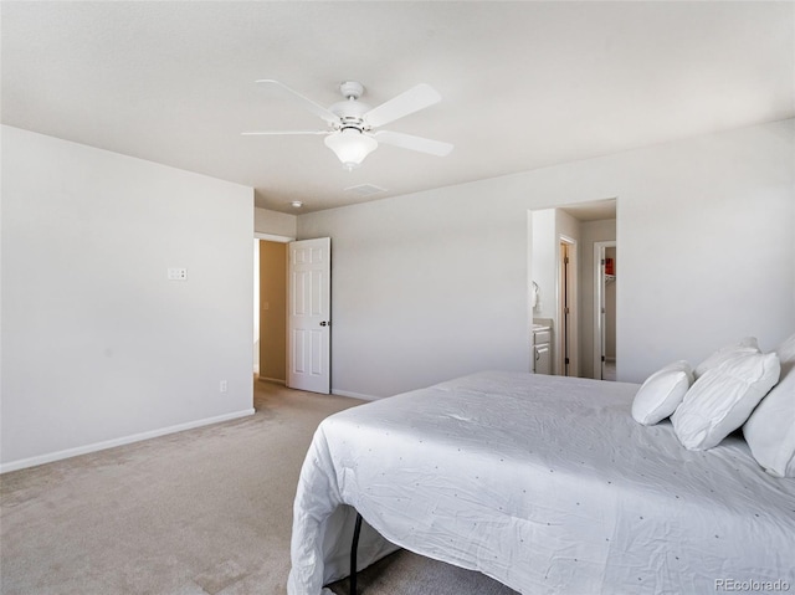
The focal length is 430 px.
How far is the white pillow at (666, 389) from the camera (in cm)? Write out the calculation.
Opposite edges: (683, 360), (639, 423)
Actual size ≈ 30.7 cm
Size in the image = √((683 - 639)² + (423 - 360)²) = 77 px
Distance = focal length · actual size / size in the image = 430 · 30.7 / 77 = 171.4 cm
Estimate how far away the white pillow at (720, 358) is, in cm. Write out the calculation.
Opposite edges: (693, 372), (757, 343)
Actual size ≈ 31.6 cm
Size in the image = √((757 - 693)² + (372 - 343)²) = 70 px
Distance = focal length · actual size / size in the image = 430 · 31.6 / 70 = 194.1 cm
